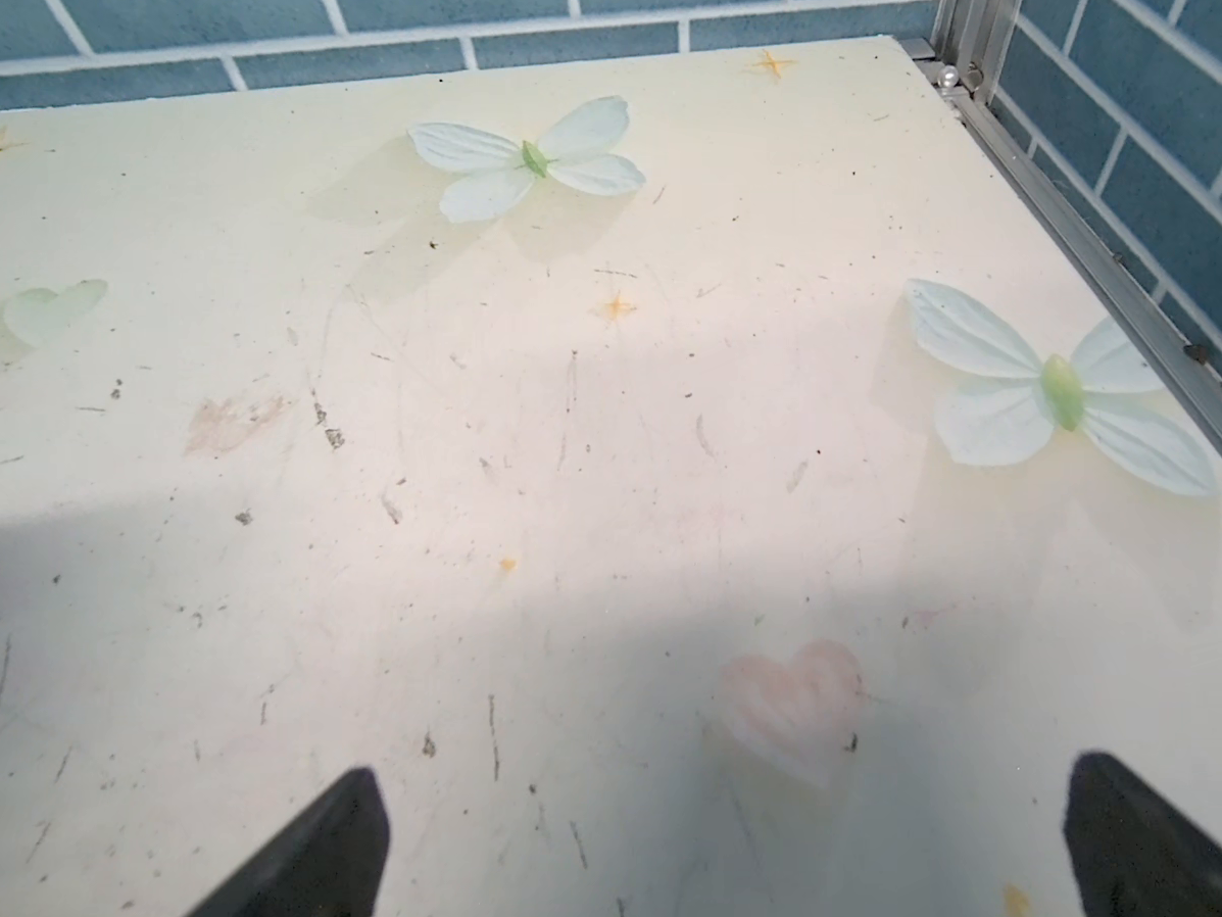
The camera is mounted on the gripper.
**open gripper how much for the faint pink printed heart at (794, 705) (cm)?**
3.5 cm.

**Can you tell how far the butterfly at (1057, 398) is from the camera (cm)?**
23.8 cm.

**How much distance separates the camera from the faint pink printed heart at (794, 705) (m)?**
0.173 m.

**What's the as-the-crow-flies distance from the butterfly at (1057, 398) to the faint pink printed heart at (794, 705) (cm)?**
13.8 cm.

